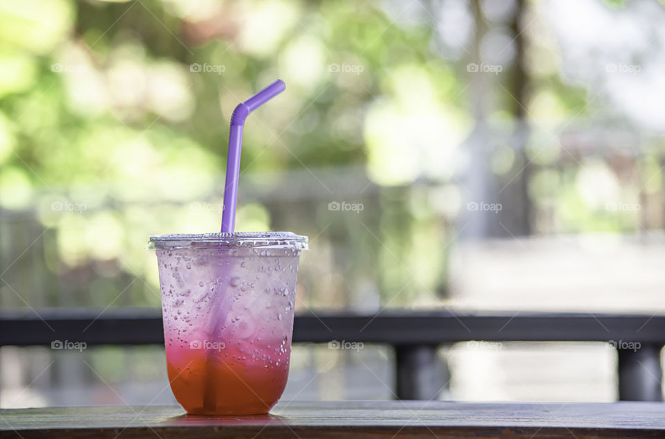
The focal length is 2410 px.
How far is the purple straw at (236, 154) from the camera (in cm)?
147.1
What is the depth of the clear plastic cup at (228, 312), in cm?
146.0
